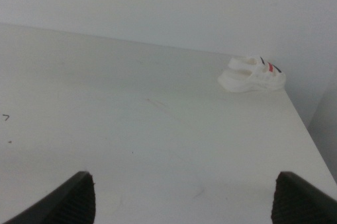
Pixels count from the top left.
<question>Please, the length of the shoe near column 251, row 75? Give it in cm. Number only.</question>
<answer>11.1</answer>
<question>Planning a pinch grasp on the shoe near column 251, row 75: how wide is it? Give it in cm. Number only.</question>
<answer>5.8</answer>
